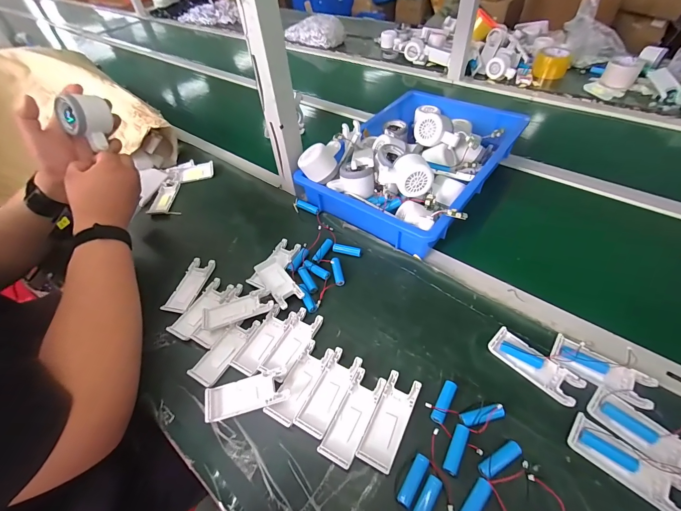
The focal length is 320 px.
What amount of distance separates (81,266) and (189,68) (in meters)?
2.057

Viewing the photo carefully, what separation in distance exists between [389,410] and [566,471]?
19.0 cm

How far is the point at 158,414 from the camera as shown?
397 millimetres

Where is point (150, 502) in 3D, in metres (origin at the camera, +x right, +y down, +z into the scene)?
(-0.285, 0.370, 0.477)

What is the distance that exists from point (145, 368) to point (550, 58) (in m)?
1.211

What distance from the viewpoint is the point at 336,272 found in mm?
515

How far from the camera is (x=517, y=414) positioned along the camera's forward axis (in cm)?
37.5

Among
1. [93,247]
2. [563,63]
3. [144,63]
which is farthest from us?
[144,63]

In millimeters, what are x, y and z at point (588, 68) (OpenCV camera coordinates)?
(711, -535, 913)

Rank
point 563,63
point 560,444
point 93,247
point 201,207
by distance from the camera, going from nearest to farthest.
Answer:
point 560,444
point 93,247
point 201,207
point 563,63

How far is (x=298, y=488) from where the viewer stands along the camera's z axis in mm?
339

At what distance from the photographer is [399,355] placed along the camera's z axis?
0.426 metres

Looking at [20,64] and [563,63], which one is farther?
[563,63]

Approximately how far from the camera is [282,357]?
0.434 meters

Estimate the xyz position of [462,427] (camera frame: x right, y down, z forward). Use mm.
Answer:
(137, 193, 357)

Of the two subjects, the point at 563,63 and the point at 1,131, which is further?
the point at 563,63

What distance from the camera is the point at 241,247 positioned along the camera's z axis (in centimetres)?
57.3

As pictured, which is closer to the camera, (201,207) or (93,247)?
(93,247)

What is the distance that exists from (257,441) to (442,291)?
0.321 meters

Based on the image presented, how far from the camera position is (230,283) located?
511 millimetres

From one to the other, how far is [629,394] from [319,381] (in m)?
0.361

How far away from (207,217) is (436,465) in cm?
56.1

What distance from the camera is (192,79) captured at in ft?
6.850
